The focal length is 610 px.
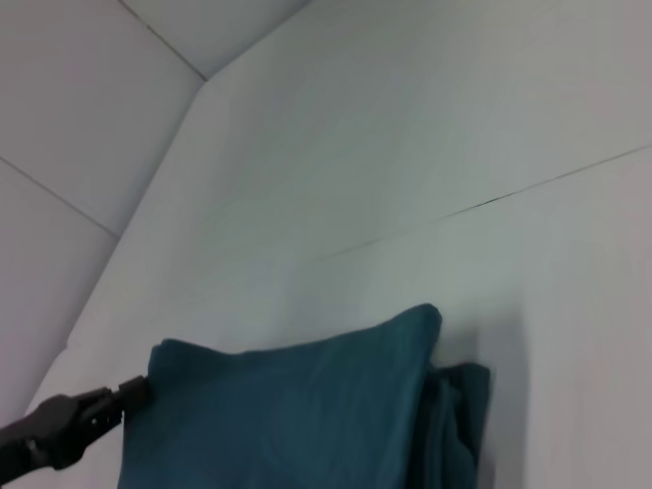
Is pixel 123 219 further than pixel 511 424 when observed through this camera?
Yes

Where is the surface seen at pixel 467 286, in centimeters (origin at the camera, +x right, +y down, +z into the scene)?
(8.5, 2.5, 38.9)

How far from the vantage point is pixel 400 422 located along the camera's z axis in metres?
0.338

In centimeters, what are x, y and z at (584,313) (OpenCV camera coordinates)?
(13.0, 3.4, 32.0)

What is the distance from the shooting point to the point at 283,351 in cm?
47.4

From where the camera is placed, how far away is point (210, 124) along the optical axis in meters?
1.030

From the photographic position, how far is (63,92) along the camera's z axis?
39.68 inches

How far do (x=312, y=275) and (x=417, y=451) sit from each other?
22.4 centimetres

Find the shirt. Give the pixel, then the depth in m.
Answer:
(306, 418), 0.406 m

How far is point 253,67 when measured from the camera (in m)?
1.035

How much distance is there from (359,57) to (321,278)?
34.1 centimetres

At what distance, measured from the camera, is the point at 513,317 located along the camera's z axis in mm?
349

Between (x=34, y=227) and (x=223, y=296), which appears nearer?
(x=223, y=296)

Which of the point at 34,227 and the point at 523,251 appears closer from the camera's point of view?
the point at 523,251

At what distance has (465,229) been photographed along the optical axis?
42.2 cm

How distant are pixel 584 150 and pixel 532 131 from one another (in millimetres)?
52

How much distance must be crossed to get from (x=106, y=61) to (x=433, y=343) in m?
0.919

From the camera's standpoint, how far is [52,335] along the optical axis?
36.46 inches
